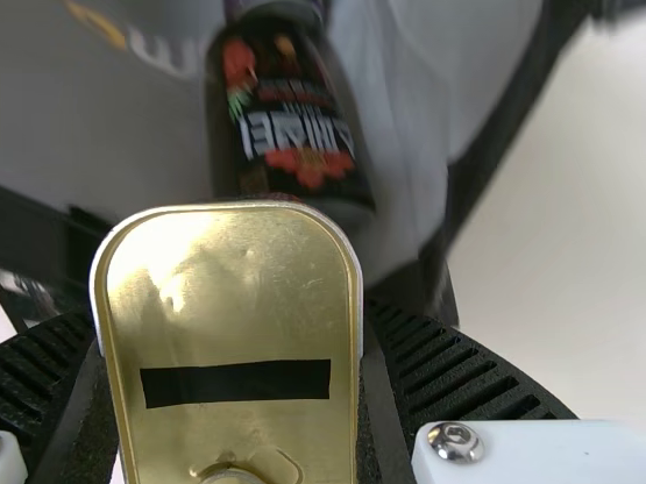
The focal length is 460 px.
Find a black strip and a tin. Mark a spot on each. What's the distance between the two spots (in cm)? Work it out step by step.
Black strip: at (282, 379), depth ~ 9.7 cm
Tin: at (228, 304), depth ~ 9.4 cm
Offset in the image plane ~ 1.9 cm
Depth offset = 9.7 - 9.4 = 0.3 cm
Distance = sqrt(offset in the image plane**2 + depth offset**2) = sqrt(1.9**2 + 0.3**2) = 1.9 cm
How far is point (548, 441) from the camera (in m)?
0.062
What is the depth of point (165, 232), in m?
0.091
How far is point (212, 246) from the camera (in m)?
0.092
